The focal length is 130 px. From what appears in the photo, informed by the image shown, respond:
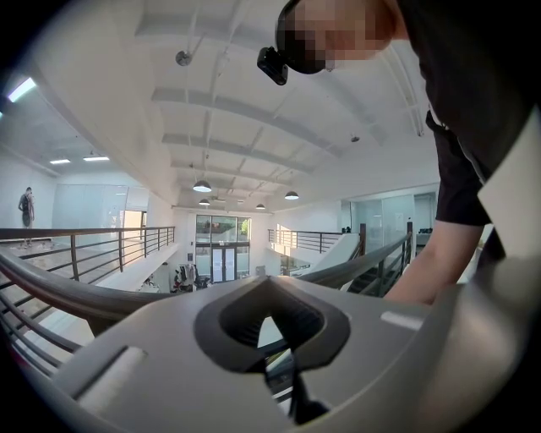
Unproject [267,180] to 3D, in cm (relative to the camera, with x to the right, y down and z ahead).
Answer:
(-7.6, -159.9, 549.4)

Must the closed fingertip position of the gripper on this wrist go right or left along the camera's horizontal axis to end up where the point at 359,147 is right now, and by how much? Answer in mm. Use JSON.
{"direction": "right", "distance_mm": 2839}

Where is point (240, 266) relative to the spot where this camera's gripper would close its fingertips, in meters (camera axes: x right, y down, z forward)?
(-1.776, 3.029, 7.361)

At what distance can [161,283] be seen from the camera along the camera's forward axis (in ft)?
16.46

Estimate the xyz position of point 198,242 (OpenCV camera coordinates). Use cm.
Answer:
(-395.9, 142.3, 653.6)

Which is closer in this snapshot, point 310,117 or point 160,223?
point 310,117

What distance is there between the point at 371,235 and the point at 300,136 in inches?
186.40

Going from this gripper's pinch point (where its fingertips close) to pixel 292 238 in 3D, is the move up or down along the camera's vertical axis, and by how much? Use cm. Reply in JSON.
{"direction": "down", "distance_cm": 97.1}

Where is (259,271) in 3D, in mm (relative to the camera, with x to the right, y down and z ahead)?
(-583, 3403, 7637)

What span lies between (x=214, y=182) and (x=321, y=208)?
501.1cm

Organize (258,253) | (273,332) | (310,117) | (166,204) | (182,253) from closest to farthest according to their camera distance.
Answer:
(273,332) < (310,117) < (166,204) < (182,253) < (258,253)

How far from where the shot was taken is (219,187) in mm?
5888

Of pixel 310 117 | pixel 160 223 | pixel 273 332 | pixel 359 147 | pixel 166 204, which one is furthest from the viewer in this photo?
pixel 166 204

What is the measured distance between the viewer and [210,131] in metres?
2.80

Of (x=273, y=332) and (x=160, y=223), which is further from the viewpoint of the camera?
(x=160, y=223)

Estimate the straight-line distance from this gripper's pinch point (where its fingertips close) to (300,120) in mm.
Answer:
3518

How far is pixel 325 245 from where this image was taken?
15.048ft

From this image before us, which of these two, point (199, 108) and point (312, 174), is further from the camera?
point (312, 174)

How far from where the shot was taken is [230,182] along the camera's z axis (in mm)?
5941

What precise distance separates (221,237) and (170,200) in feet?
10.95

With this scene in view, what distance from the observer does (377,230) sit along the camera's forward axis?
4.26 metres

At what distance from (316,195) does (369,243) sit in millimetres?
3091

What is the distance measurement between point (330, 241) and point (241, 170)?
14.597 ft

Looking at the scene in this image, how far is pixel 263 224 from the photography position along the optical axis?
7.79 meters

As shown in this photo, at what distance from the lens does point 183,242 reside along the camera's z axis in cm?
611.4

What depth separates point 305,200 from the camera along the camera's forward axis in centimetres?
522.1

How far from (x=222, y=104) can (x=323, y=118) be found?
7.485 ft
